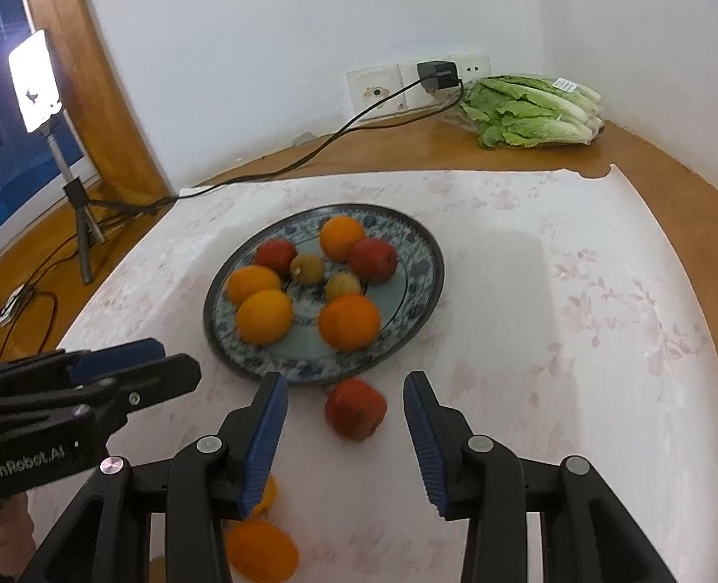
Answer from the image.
Tell me the distance from the camera to the orange at pixel (263,549). In mm, please. Leave out the unit. Answer: 109
Next, the distance between the surface at (214,312) and the surface at (200,323). In mm, please. Leave out the unit. Answer: 30
For this image, determine the depth of the blue-patterned plate at pixel (417,266). In mm, please. Leave out the unit. Answer: 237
Camera-to-flowered tablecloth at pixel (594,308) range? In mm, please. Leave out the unit. Answer: 185
Order the surface at (388,464) and the surface at (214,312) by distance to the camera: which is closest? Answer: surface at (388,464)
how far away is the surface at (200,323) from the camera in this shot
In mm, please. Leave out the unit. Answer: 252
